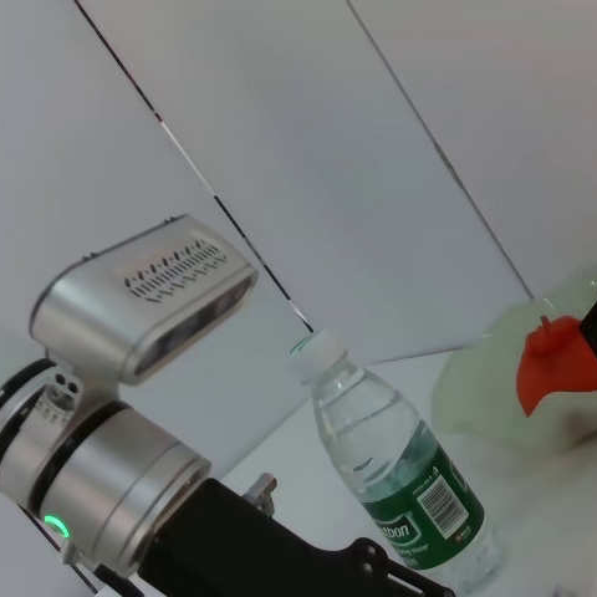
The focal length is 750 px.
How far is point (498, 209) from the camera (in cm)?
68.0
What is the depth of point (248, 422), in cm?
98.4
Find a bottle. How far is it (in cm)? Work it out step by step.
Location: (387, 454)
Opposite edges: (353, 492), (432, 434)
Apparent size = √((432 − 353)² + (492 − 434)²) = 98 px
Actual size ≈ 5.7 cm
Depth = focal length × actual size ÷ apparent size = 750 × 5.7 ÷ 98 = 43.6 cm
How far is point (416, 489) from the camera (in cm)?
43.2
